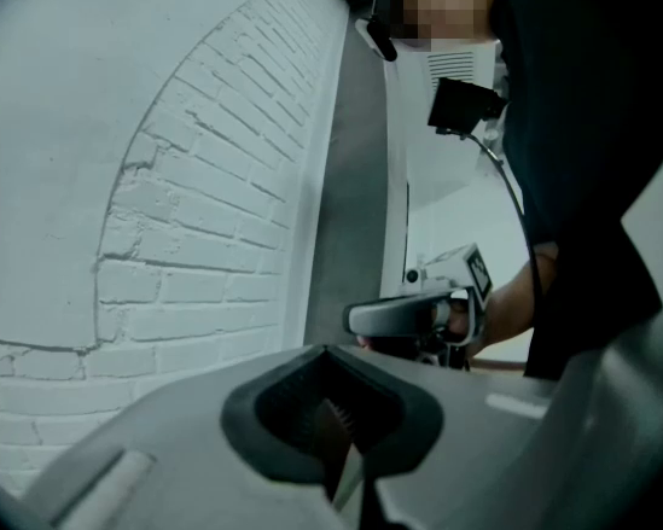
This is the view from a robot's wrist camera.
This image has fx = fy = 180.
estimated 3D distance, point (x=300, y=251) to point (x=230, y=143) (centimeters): 31
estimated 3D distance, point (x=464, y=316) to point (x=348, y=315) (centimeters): 12
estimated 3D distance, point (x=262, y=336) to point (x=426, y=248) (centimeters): 311
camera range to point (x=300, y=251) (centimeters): 49
